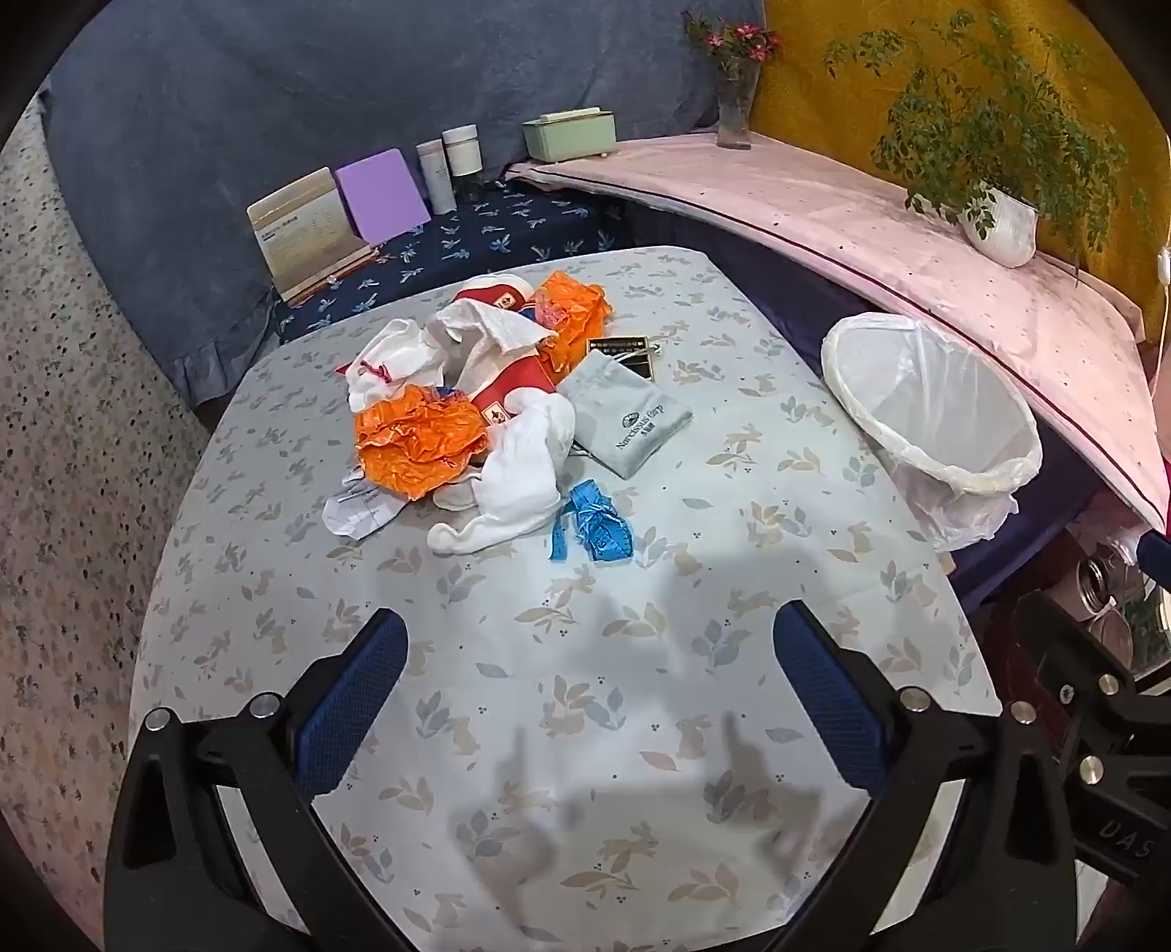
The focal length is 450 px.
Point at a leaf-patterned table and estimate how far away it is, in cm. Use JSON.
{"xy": [586, 733], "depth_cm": 20.6}
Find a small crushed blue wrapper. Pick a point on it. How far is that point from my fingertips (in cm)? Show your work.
Where the fingertips would meet: at (586, 593), depth ≈ 13.1 cm
Small crushed blue wrapper: at (597, 521), depth ≈ 27.5 cm
Forward = object depth - fingertip depth = 27.5 - 13.1 = 14.4 cm
Right of the fingertips ≈ 0.7 cm
Down from the fingertips ≈ -0.7 cm
Distance = √(forward² + right² + down²) = √(14.4² + 0.7² + (-0.7)²) = 14.4 cm
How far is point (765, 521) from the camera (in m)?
0.27
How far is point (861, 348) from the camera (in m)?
0.41
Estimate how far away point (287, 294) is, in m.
0.68
